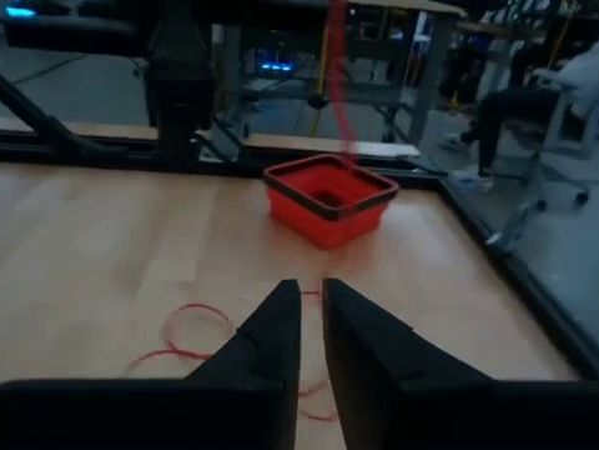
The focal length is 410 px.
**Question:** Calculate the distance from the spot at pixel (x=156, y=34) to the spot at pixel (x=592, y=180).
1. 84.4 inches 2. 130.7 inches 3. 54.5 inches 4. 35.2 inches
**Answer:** 2

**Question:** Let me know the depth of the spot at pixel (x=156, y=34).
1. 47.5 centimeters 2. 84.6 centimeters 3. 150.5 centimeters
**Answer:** 1

